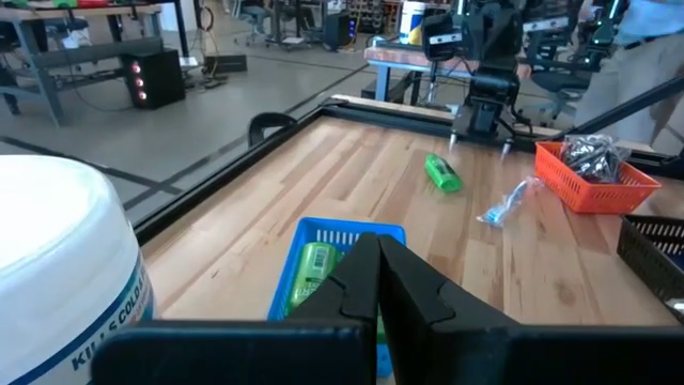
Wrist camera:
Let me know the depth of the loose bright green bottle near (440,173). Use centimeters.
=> around 56.2 cm
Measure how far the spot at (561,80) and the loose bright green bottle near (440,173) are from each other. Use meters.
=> around 3.753 m
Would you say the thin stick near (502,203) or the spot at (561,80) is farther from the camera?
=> the spot at (561,80)
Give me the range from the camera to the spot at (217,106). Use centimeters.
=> around 367.6 cm
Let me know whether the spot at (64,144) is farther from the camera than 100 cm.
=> yep
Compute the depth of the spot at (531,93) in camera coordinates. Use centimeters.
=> around 366.1 cm
